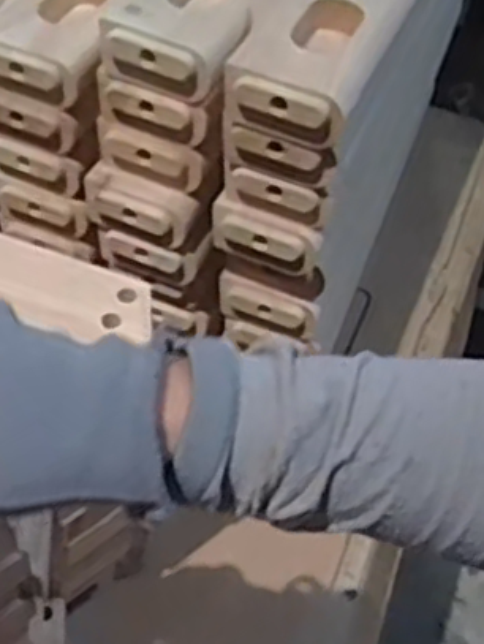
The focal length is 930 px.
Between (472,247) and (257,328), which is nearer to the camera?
(257,328)

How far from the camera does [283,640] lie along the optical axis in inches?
23.09

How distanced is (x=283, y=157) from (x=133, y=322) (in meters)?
0.123

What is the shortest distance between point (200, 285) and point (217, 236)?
50 millimetres

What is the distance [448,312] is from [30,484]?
0.608m

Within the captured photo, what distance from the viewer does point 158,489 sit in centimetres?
24.1

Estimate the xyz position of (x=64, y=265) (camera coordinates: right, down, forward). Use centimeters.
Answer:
(-8.8, -2.8, 46.0)

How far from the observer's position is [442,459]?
26.6 centimetres

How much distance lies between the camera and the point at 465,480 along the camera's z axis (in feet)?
0.882

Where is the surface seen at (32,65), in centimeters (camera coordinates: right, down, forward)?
(-11.3, -13.8, 50.6)

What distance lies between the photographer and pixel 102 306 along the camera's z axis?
1.450 feet

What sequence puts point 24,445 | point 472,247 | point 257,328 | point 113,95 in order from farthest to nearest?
1. point 472,247
2. point 257,328
3. point 113,95
4. point 24,445

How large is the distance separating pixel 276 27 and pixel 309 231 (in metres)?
0.109

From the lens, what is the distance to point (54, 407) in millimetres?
240

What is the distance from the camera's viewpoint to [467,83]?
3.506ft

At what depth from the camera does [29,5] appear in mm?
536

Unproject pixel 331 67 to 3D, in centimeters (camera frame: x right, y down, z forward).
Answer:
(4.4, -12.6, 47.0)

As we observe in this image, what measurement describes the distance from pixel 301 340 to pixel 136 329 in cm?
17.8

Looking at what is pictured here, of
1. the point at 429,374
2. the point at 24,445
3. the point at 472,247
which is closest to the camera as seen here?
the point at 24,445

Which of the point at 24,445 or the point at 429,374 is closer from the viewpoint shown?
the point at 24,445

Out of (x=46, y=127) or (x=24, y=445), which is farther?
(x=46, y=127)

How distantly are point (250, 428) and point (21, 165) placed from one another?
1.169 feet

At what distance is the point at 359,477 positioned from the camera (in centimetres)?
26.3
